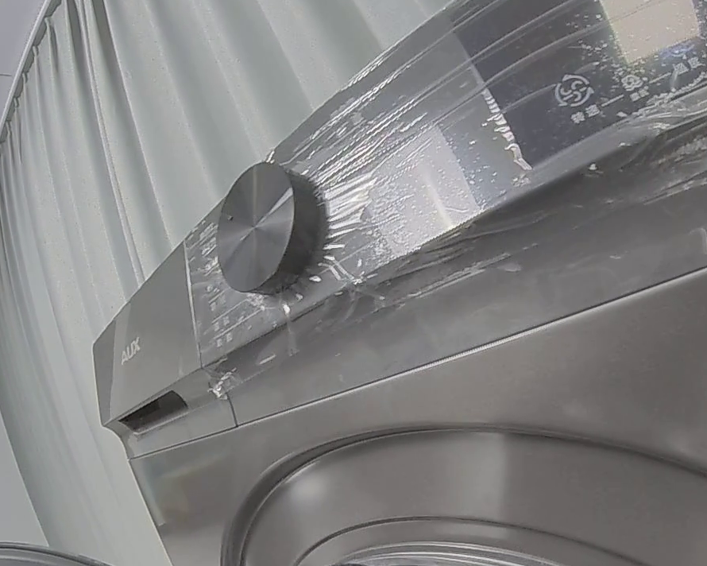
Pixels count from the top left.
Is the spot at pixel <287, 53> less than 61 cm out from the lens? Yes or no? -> No.
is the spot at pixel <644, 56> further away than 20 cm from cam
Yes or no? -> No.
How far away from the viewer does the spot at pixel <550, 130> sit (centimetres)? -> ~11.9 cm.
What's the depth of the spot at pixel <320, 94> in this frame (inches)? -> ~31.8 in.
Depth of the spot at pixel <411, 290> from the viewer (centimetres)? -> ~15.2 cm.
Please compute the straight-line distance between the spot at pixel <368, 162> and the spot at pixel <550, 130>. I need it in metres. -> ~0.068 m.
